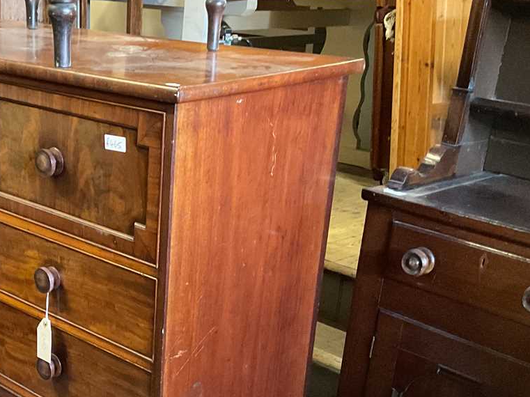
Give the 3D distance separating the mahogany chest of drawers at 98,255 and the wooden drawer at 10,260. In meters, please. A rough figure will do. ~0.27 m
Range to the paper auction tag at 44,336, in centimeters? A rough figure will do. ~233 cm
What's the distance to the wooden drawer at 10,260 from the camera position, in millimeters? ~2393 mm
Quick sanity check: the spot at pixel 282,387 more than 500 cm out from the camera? No
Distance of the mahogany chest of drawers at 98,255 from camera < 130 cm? No
